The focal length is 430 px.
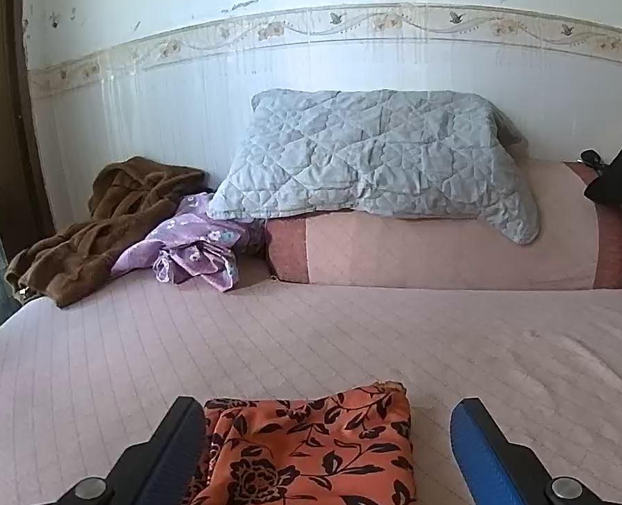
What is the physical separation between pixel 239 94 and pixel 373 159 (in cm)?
51.1

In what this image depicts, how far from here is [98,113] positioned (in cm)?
120.8

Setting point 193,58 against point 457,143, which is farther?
point 193,58

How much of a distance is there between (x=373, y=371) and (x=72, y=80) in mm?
1293

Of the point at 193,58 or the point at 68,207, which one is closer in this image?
the point at 193,58

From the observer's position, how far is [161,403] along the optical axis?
1.801ft

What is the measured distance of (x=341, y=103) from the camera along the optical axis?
0.938m

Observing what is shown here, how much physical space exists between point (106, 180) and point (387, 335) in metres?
0.980

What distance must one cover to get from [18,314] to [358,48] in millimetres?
1037

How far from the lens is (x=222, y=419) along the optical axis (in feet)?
1.450

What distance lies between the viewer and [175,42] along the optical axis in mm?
1079

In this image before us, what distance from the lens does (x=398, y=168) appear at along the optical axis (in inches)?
30.45

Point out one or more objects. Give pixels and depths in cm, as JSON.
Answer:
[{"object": "crumpled purple garment", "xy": [192, 252], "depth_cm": 84.2}, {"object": "pink bed", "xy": [456, 346], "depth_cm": 64.2}, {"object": "pink bolster", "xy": [449, 252], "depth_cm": 81.9}, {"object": "brown robe", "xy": [108, 228], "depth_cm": 94.0}, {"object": "grey quilted pillow", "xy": [373, 158], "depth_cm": 79.5}]

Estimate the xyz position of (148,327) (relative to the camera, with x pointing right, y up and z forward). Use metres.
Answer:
(-0.298, -0.134, 0.737)

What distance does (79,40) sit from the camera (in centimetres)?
111.8

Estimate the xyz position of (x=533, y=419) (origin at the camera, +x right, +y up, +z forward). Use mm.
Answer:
(292, -214, 475)

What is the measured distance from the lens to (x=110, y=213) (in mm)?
1131

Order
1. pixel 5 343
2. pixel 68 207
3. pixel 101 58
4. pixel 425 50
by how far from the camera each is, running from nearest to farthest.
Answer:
1. pixel 5 343
2. pixel 425 50
3. pixel 101 58
4. pixel 68 207
